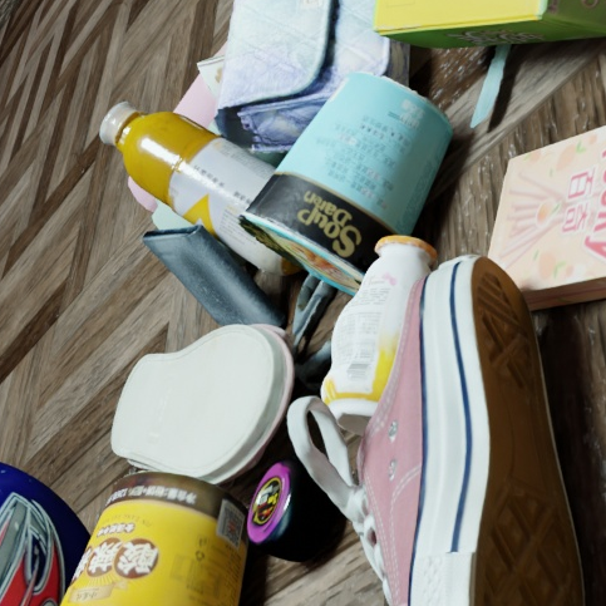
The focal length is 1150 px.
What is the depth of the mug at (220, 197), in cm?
92.7
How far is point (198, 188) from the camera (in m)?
0.816
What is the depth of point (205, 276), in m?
0.862
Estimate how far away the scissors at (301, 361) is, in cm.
78.7
